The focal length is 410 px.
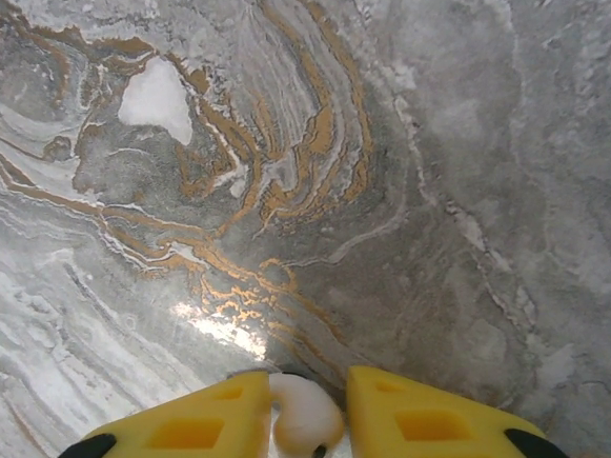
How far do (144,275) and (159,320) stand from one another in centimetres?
1.3

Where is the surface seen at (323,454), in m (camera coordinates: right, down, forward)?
(0.004, 0.048, 0.086)

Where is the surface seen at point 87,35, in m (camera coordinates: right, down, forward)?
(-0.054, -0.048, 0.102)

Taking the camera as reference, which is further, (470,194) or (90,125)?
(90,125)

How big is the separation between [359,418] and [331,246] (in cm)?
3.5

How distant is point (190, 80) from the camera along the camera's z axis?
0.313 ft

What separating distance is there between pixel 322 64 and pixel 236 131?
2.4 cm

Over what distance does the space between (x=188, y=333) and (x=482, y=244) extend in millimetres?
73

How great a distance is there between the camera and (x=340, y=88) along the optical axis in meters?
0.086

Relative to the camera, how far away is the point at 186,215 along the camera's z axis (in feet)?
0.330

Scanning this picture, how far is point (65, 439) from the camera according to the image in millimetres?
124

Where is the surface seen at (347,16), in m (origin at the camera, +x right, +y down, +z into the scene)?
(0.009, -0.043, 0.083)

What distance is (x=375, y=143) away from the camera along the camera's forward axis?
8.5cm

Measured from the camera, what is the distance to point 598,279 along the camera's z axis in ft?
0.251

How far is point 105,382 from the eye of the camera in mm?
116

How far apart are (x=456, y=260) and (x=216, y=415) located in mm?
55

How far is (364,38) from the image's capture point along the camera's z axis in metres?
0.083

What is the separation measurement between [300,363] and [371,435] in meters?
0.034

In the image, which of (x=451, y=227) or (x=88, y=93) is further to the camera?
(x=88, y=93)

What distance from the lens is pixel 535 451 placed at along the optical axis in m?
0.057
